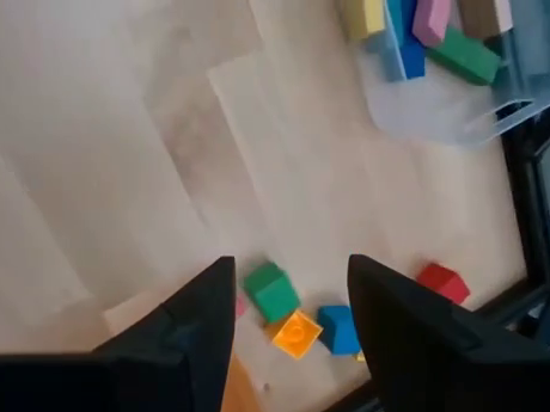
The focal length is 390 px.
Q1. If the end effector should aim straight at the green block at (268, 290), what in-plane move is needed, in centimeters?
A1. Left 0.1cm, down 9.9cm

